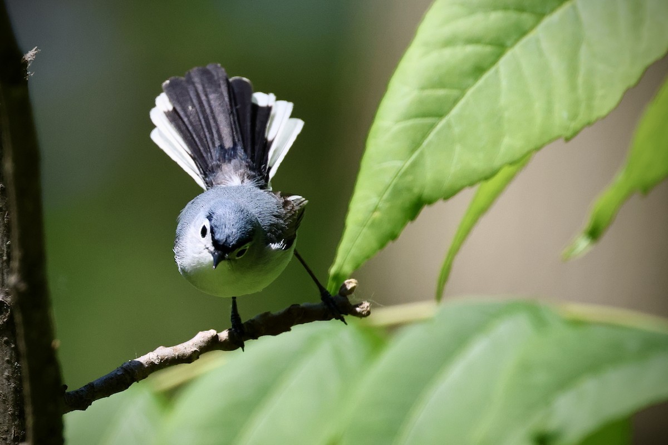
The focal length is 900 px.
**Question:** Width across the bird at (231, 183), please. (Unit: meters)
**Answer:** 0.036 m

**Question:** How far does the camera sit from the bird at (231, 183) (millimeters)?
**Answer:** 305 mm

